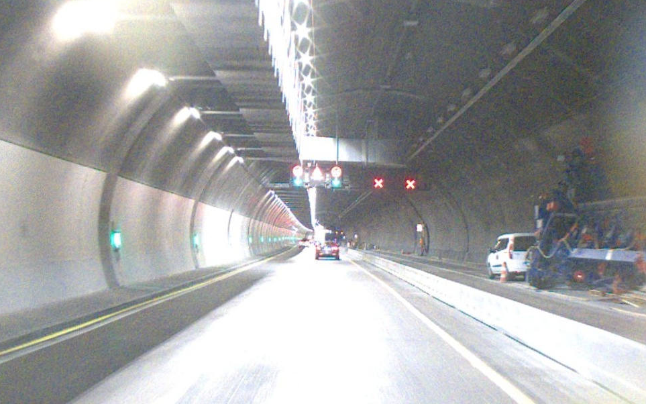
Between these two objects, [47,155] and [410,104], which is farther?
[410,104]

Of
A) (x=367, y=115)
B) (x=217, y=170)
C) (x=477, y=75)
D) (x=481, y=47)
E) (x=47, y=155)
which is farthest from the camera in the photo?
(x=367, y=115)

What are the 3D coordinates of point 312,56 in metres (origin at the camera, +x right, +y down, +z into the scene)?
(-0.37, -4.90, 38.43)

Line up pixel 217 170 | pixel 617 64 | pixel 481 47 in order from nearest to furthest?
pixel 617 64 → pixel 481 47 → pixel 217 170

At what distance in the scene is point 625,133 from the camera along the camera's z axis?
34085mm

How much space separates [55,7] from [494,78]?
2348 centimetres

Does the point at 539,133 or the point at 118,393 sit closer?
the point at 118,393

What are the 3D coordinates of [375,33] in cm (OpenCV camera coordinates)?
(178, -538, 3663)

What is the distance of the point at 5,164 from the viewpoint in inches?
792

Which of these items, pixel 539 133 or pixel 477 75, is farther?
pixel 539 133

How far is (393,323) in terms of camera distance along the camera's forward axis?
2017 cm

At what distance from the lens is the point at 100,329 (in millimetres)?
18235

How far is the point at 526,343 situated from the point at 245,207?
63465mm

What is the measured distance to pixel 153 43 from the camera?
24817 millimetres

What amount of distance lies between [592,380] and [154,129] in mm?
21775

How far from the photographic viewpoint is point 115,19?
20.1m

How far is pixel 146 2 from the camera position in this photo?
71.8 ft

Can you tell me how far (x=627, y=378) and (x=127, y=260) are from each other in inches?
934

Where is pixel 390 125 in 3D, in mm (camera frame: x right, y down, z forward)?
(3570, -3880, 57748)

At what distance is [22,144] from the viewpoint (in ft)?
68.3

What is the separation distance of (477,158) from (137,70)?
3632 cm

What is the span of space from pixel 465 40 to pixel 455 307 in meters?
13.1

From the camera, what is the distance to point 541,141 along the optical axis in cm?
4427
